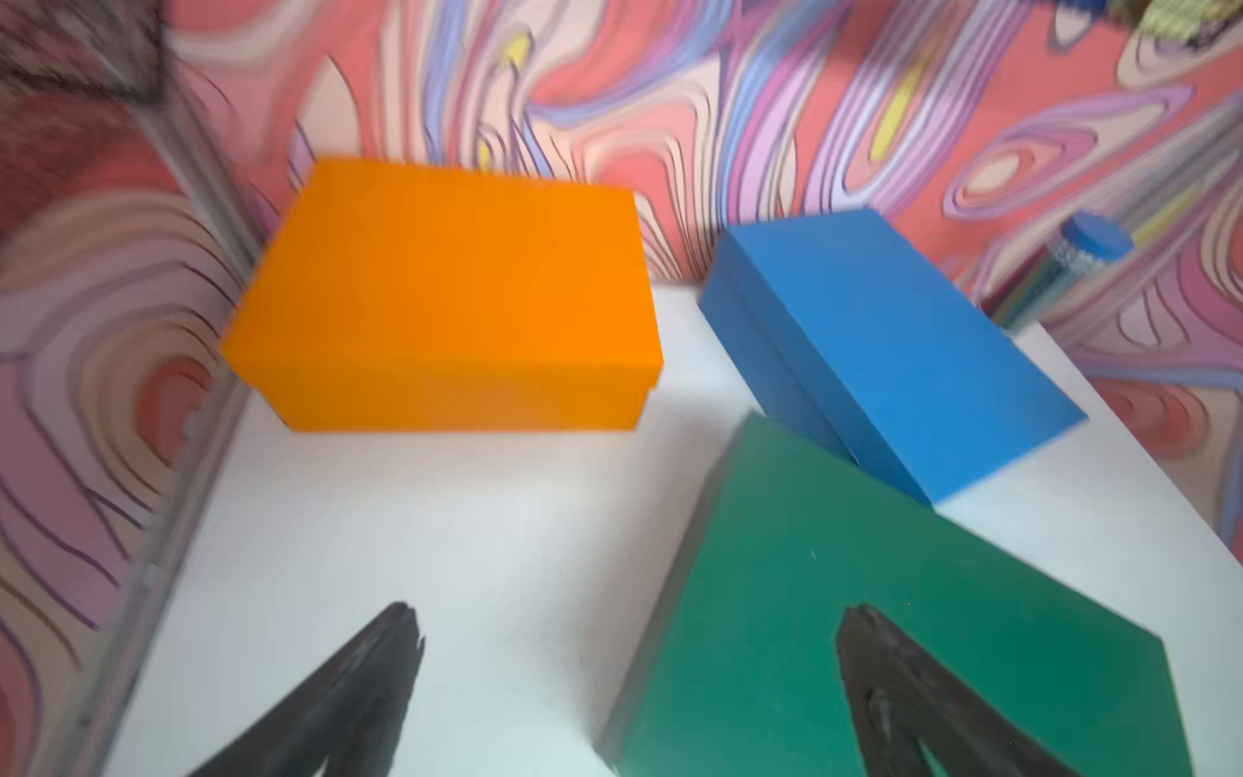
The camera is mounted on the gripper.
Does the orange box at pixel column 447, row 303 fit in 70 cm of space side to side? Yep.
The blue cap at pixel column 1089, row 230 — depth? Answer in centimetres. It's 47.3 cm away.
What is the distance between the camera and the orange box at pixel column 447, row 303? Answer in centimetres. Close to 36.7 cm.
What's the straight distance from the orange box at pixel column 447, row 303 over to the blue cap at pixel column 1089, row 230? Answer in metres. roughly 0.673 m
